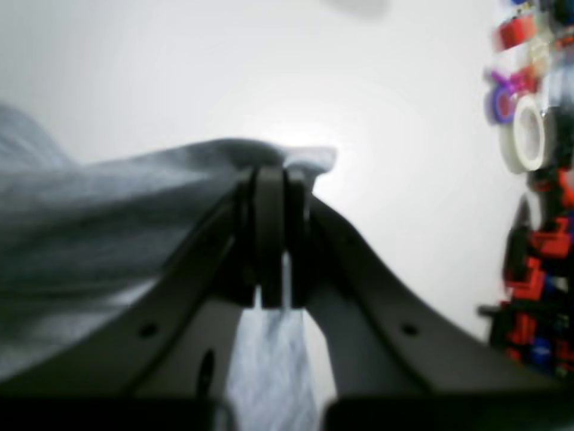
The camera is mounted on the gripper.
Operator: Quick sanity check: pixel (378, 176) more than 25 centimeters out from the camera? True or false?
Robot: True
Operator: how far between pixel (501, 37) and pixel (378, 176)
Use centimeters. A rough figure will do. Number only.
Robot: 34
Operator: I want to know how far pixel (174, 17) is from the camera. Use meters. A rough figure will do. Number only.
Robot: 0.21
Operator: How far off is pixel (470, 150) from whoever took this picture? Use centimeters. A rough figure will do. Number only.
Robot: 43
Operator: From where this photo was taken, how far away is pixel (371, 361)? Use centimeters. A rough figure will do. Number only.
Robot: 6
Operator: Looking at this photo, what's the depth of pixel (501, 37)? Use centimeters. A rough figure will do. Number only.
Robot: 47
